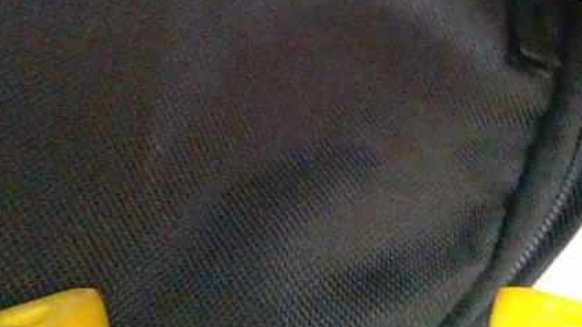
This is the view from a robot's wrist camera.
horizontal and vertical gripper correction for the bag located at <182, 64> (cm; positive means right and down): (-2.3, -3.4)
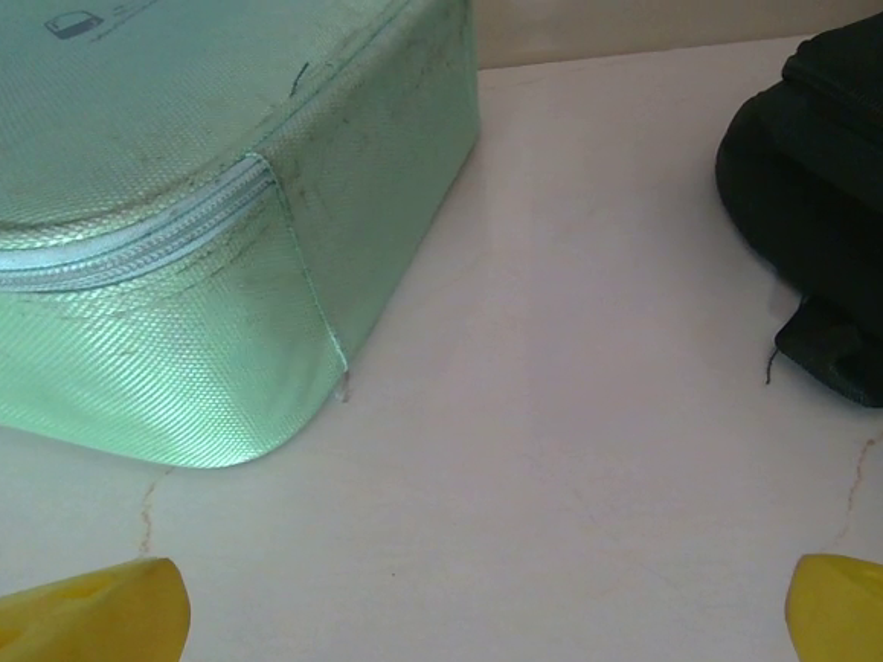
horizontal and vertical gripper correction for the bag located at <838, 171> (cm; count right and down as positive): (11.3, -4.6)
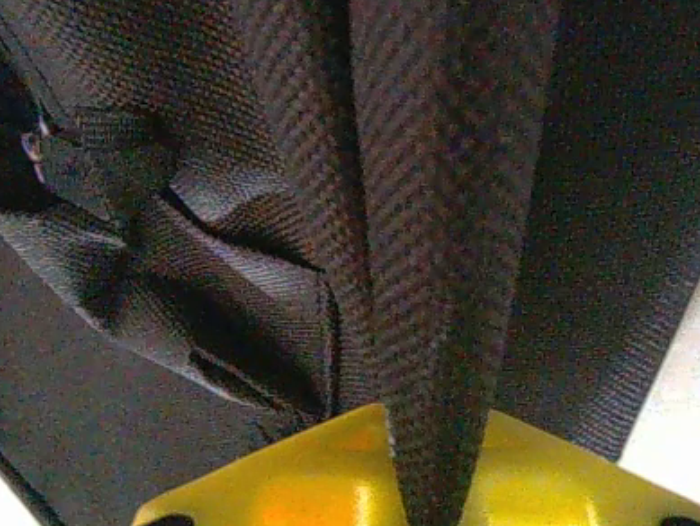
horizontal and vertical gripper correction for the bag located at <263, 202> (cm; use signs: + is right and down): (-3.0, -1.0)
